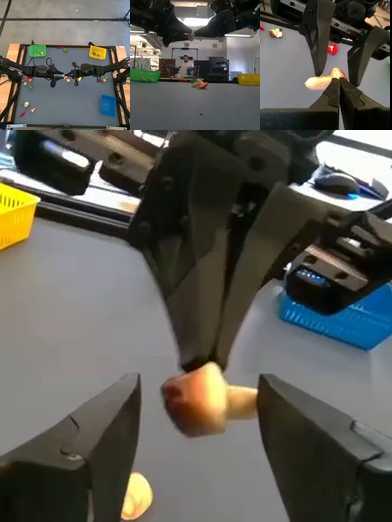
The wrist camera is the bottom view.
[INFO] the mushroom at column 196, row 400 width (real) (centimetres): 2.5
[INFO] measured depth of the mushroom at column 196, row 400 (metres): 0.101
